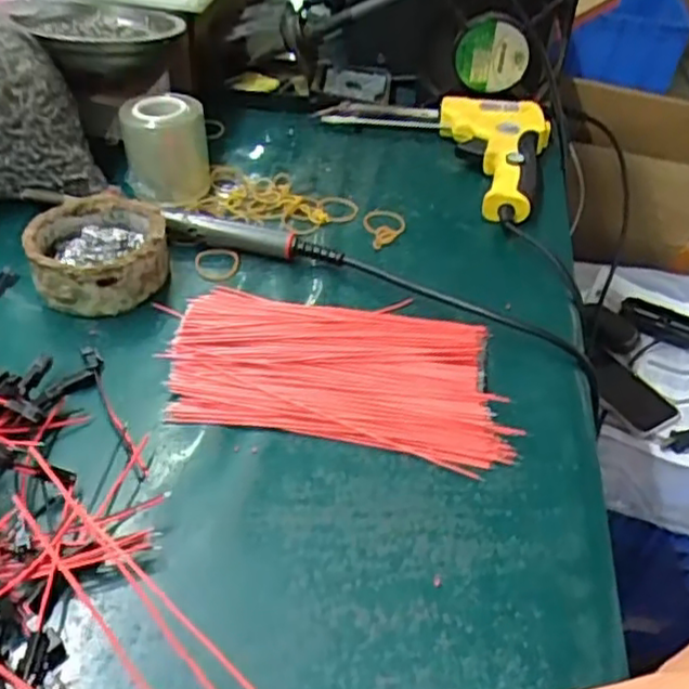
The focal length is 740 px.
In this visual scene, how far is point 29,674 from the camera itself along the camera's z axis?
0.947 ft

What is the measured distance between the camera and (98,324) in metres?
0.46

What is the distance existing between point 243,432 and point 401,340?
10.7 cm

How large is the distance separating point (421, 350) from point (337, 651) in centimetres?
17.8

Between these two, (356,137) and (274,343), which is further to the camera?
(356,137)

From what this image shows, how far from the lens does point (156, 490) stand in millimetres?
365

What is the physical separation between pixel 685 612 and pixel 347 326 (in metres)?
0.81

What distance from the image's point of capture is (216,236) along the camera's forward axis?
0.52m

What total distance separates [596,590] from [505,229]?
11.17 inches

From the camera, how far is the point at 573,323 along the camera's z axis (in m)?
0.49

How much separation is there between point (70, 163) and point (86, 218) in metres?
0.07

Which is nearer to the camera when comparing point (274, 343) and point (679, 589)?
point (274, 343)

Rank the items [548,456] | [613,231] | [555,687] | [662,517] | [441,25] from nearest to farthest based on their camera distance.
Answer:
[555,687] < [548,456] < [441,25] < [662,517] < [613,231]

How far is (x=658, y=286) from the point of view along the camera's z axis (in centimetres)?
108.5

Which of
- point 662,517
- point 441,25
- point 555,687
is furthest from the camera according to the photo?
point 662,517

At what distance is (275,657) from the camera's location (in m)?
0.31

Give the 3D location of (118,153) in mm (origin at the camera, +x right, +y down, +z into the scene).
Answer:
(-169, -143, 552)

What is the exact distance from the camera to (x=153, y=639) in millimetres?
311

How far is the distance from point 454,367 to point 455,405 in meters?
0.03

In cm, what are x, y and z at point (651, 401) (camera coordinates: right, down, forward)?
(38.4, 7.1, 92.2)

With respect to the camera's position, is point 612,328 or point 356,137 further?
point 612,328

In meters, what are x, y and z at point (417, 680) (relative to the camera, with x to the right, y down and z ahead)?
(0.030, 0.138, 0.303)

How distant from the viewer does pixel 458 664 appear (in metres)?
0.31
